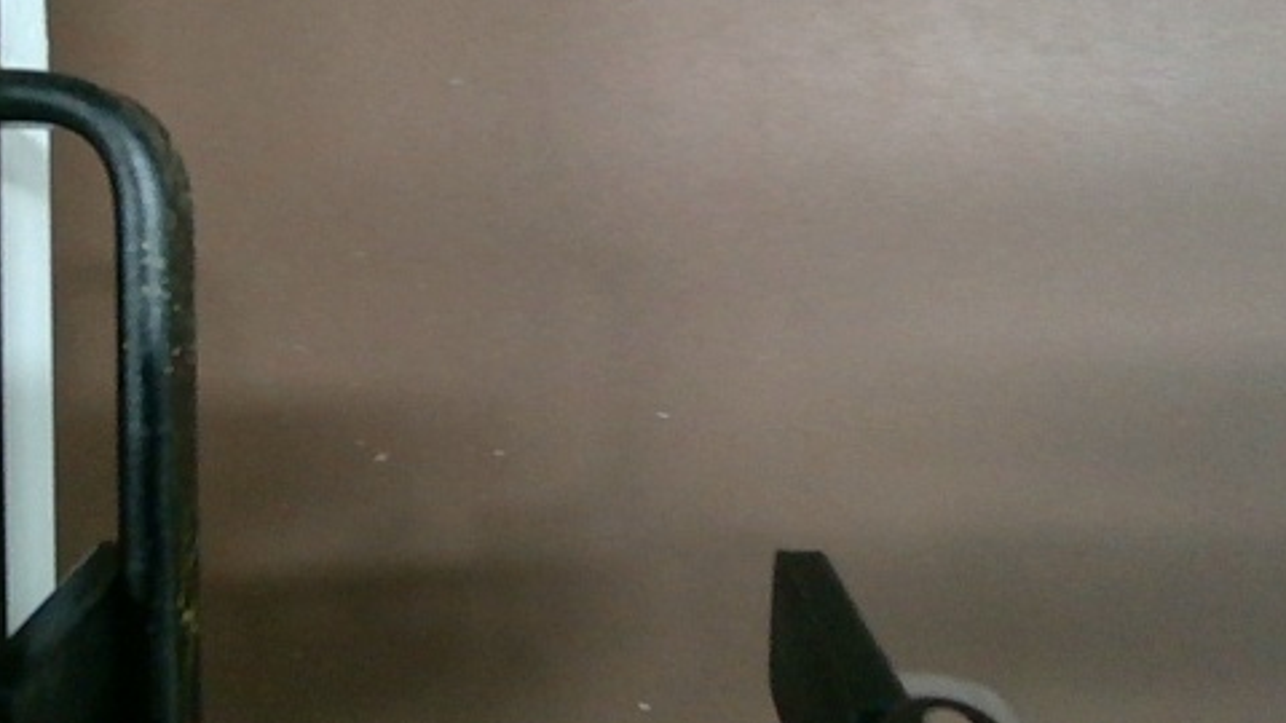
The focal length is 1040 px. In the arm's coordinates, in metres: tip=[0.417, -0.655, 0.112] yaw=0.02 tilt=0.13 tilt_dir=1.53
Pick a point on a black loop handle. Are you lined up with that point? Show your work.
Black loop handle: at (154, 445)
Going straight down, the gripper lands at: (494, 461)
Gap right in the image ≈ -0.037 m
Gap up in the image ≈ 0.033 m
Image right, in the arm's axes = (cos(yaw), sin(yaw)) = (cos(0.02), sin(0.02)) = (1.000, 0.020)
Image up, in the arm's axes = (-sin(yaw), cos(yaw)) = (-0.020, 1.000)
Move = gap right × image right + gap up × image up = -0.037 × (1.000, 0.020) + 0.033 × (-0.020, 1.000) = (-0.038, 0.032) m
Target = tip + move = (0.417, -0.655) + (-0.038, 0.032) = (0.379, -0.623) m
Distance to move = √((-0.038)² + 0.032²) = 0.050 m
Lined up (within 0.02 m)? 0.050 ≥ 0.02, so no
